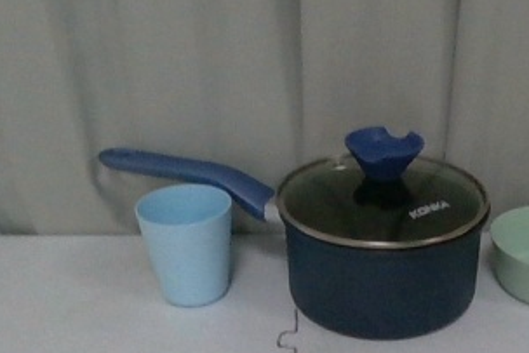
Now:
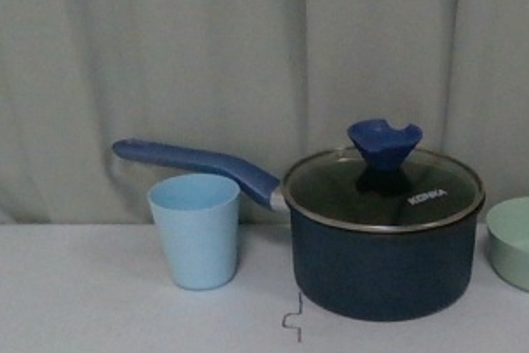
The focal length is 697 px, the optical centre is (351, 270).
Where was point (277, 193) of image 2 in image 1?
[271, 205]
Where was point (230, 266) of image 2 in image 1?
[223, 281]
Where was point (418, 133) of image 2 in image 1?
[419, 142]
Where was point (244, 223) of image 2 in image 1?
[238, 234]
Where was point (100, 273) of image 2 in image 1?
[86, 289]
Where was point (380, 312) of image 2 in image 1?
[380, 330]
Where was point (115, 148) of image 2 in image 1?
[101, 157]
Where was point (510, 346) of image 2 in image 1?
out of view
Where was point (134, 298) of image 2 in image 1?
[122, 315]
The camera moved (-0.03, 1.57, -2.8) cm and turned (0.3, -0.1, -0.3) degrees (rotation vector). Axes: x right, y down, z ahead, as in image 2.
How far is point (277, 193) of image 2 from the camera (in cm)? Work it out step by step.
Match in image 1: (271, 205)
Lens distortion: small
Without the rotation = (271, 205) rotated by (-0.3, 0.1, 0.3) degrees = (273, 208)
Shift in y = 208 - 193 = 15 px
Pixels from centre = 208 - 270 = -62 px
Depth = (focal length · move down - pixels from centre · move ahead) / shift = (697 · 1.57 - (-62) · (-2.8)) / 15 = (1094.29 - 173.6) / 15 = 920.69 / 15 = 61.4 cm
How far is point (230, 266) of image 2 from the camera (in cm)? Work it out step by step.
Match in image 1: (223, 281)
Lens distortion: small
Without the rotation = (223, 281) rotated by (-0.3, 0.1, 0.3) degrees = (224, 284)
Shift in y = 284 - 266 = 18 px
Pixels from centre = 284 - 270 = 14 px
Depth = (focal length · move down - pixels from centre · move ahead) / shift = (697 · 1.57 - 14 · (-2.8)) / 18 = (1094.29 - (-39.2)) / 18 = 1133.49 / 18 = 63.0 cm
